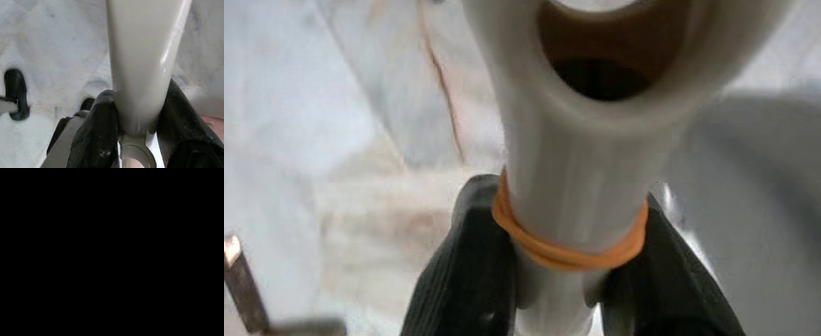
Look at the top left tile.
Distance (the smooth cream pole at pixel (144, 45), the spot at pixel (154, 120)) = 34mm
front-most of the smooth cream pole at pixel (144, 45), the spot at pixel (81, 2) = the smooth cream pole at pixel (144, 45)
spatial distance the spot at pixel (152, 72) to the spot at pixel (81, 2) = 637mm
